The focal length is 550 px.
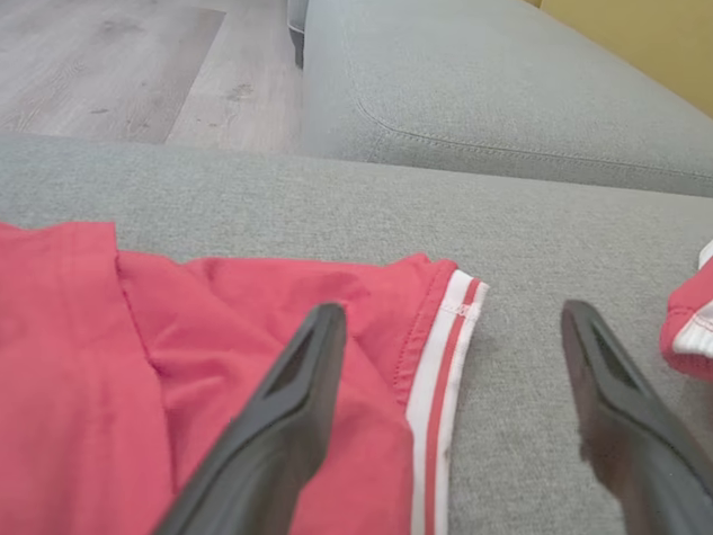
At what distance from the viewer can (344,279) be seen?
198 mm

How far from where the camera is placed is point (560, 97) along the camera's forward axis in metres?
0.597

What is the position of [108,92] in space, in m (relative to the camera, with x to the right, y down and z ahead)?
(-0.541, -0.387, 1.319)

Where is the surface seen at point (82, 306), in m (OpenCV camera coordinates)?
(-0.079, 0.012, 0.175)

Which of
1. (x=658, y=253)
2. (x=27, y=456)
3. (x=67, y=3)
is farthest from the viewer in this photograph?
(x=67, y=3)

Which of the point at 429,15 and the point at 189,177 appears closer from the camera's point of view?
the point at 189,177

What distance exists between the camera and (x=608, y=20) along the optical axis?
109.1cm

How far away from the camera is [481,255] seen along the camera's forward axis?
256mm

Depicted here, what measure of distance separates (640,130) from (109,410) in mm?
610

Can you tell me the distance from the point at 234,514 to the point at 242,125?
1.277 metres

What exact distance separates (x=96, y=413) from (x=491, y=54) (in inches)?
26.28

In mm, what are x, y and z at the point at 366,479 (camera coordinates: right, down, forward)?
(2, 45, 117)

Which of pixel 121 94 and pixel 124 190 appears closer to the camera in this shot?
pixel 124 190

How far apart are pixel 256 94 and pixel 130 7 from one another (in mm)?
807

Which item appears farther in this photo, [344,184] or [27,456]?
[344,184]

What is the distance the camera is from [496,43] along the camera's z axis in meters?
0.734

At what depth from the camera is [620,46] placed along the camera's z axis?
1.044 m

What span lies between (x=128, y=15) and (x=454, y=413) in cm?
203.7

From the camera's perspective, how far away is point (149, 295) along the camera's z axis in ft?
0.578

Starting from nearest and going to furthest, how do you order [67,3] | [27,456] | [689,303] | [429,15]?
1. [27,456]
2. [689,303]
3. [429,15]
4. [67,3]

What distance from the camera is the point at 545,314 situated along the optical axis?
8.63 inches

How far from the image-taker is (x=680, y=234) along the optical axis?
1.009ft

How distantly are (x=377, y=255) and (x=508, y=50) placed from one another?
57.9 centimetres
